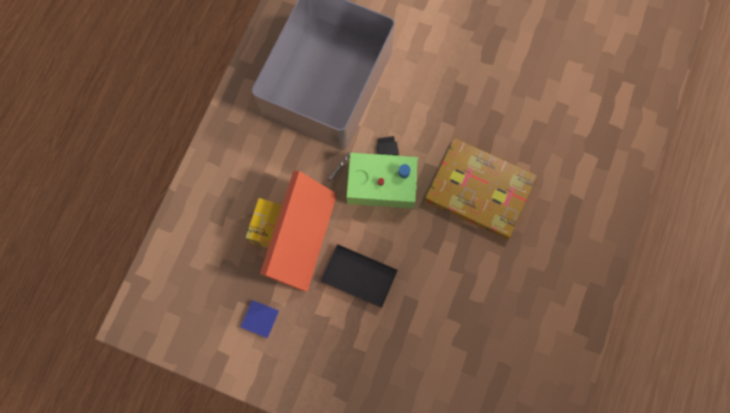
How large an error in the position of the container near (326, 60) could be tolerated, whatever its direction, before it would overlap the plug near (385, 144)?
about 43 mm
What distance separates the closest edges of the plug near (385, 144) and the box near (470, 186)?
about 76 mm
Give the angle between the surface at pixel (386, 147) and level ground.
about 1°
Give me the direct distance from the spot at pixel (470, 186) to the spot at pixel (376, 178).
about 164 mm
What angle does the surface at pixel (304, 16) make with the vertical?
about 0°
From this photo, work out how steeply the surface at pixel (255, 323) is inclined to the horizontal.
about 0°
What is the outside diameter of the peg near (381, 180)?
about 11 mm
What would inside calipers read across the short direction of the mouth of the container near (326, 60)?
about 167 mm
